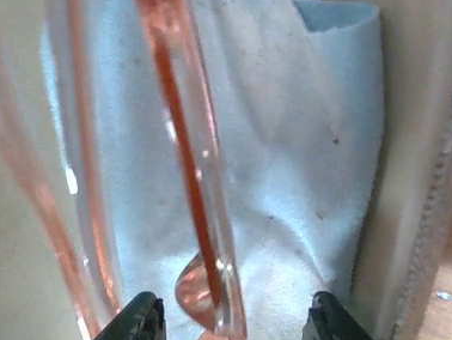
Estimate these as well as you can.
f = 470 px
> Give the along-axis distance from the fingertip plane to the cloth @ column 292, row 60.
1.2 cm
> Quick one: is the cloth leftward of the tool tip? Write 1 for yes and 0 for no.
0
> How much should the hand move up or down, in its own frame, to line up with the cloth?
Up: 4.8 cm
